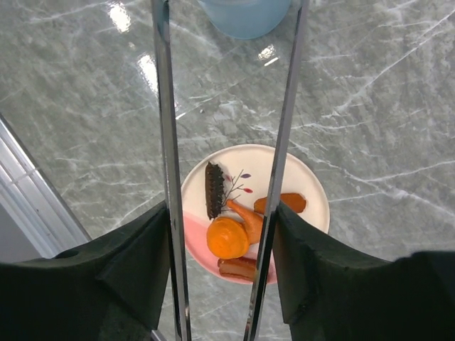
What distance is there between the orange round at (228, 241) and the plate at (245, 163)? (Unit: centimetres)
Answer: about 10.4 cm
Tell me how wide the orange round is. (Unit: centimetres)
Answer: about 5.5 cm
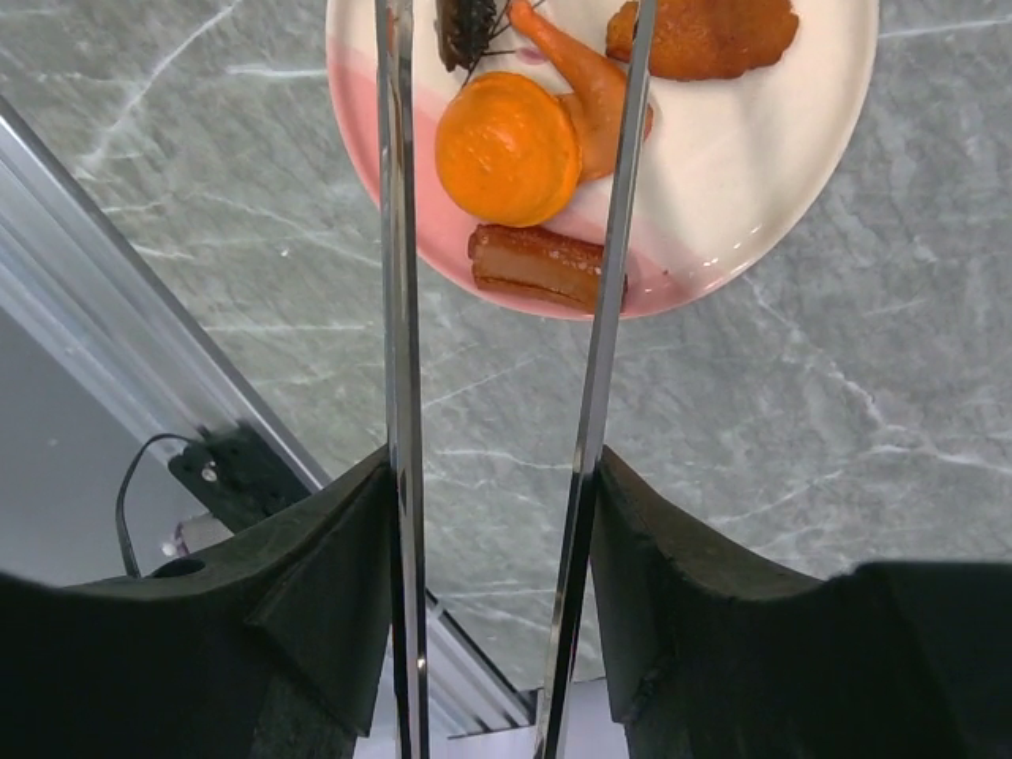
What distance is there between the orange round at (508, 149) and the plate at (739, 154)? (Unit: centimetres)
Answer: about 10.0 cm
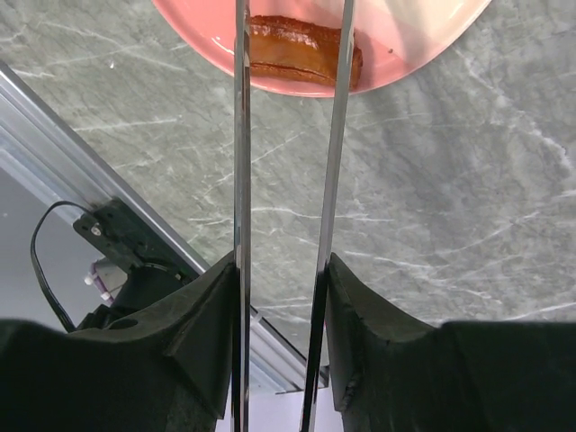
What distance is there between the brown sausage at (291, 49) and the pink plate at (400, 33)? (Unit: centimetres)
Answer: about 6.3 cm
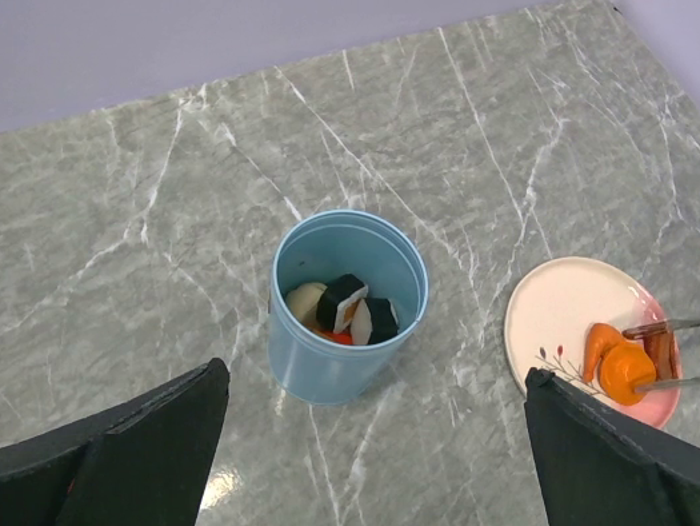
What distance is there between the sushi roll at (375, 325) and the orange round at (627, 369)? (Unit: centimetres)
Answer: about 27.1 cm
